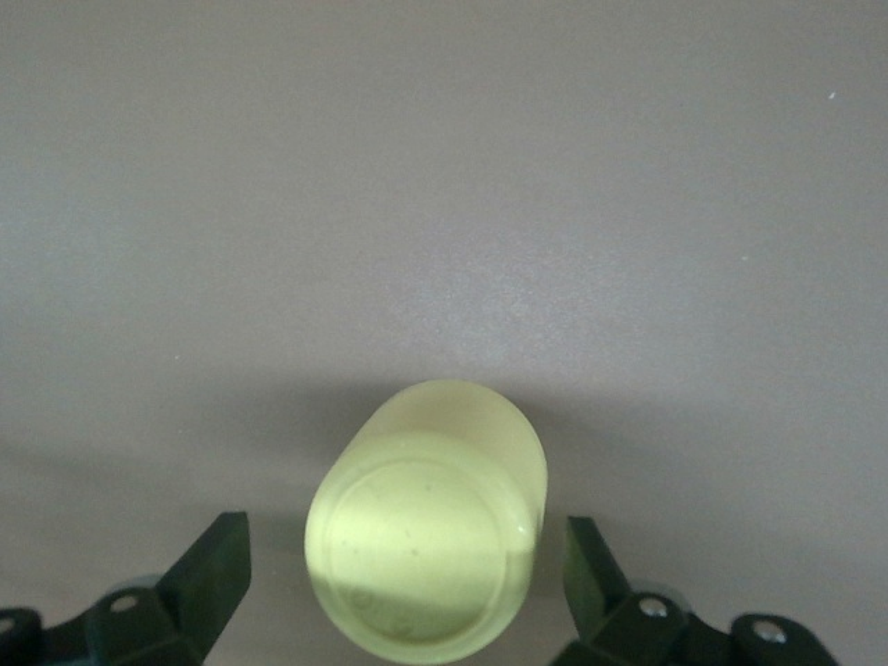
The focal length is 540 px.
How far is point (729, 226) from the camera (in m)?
0.204
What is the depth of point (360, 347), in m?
0.214
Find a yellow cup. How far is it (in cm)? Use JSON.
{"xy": [423, 527], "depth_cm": 12.4}
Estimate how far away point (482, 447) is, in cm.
13.1
